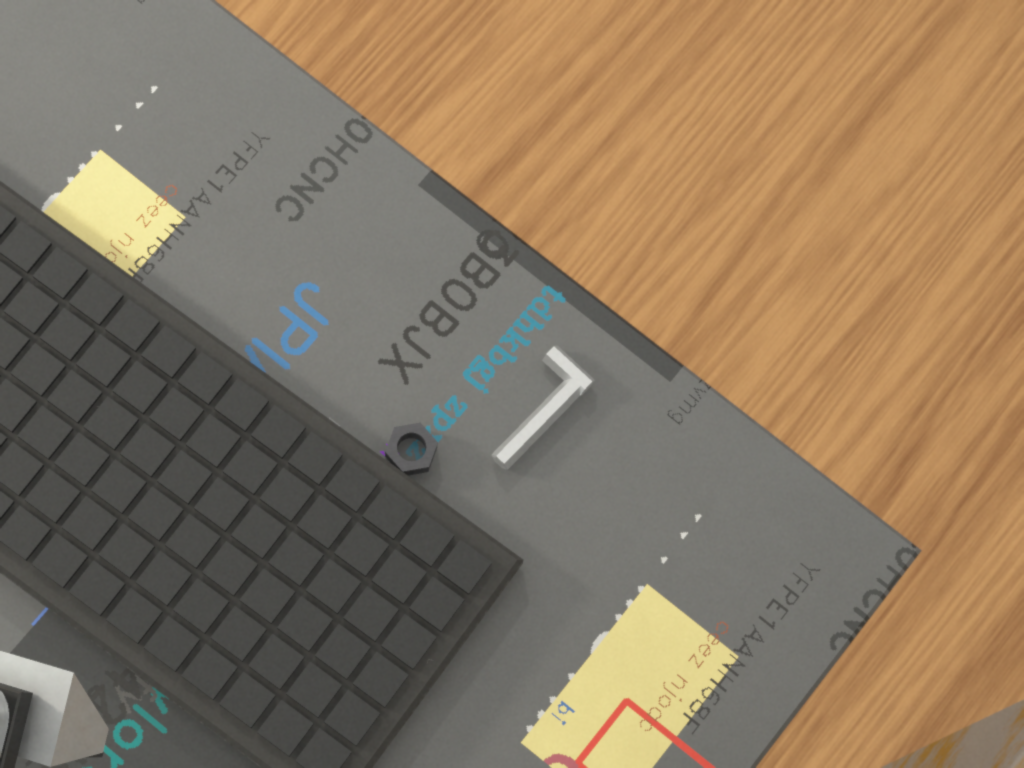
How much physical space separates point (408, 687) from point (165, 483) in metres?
0.13

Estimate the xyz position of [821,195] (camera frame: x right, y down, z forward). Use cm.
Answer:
(26.8, -16.3, 202.7)

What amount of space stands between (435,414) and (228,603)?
11.9 centimetres

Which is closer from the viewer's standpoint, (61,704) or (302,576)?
(61,704)

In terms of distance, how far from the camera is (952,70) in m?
2.06

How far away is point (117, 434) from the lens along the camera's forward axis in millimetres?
958

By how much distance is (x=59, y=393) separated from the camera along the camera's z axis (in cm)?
96.1

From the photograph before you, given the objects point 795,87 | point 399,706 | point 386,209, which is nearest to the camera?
point 399,706

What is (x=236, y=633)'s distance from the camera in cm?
94.0

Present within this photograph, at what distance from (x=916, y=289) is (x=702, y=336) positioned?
0.19m

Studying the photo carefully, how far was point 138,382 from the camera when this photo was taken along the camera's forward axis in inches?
37.96

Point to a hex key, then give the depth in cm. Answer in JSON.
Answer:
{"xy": [547, 409], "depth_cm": 98.0}

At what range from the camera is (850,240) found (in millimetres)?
2018

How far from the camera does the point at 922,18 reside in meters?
2.08

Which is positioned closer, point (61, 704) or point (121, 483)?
point (61, 704)

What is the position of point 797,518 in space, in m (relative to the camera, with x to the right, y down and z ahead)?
(0.120, 0.056, 0.982)

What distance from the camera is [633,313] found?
199.1 cm

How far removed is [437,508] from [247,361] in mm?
101
